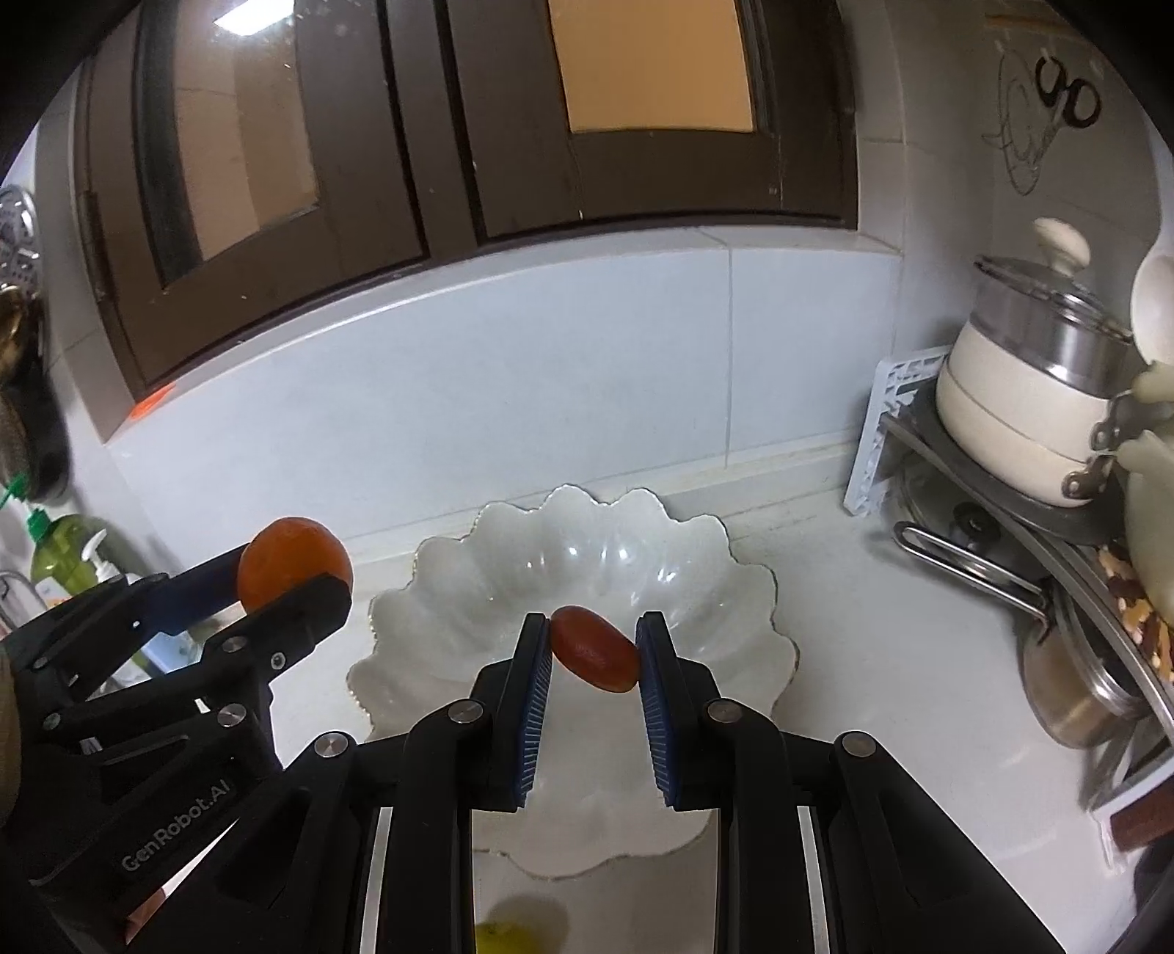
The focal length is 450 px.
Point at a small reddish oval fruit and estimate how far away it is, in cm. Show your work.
Location: (595, 650)
Opposite edges: (574, 673), (613, 625)
Apparent size = √((613 − 574)² + (673 − 625)²) = 62 px
Actual size ≈ 1.7 cm
Depth = focal length × actual size / apparent size = 450 × 1.7 / 62 = 12.3 cm
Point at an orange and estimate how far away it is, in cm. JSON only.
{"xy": [294, 562], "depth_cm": 12.2}
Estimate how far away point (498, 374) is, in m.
0.313
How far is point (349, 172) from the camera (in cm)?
24.1
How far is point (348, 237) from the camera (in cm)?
27.5
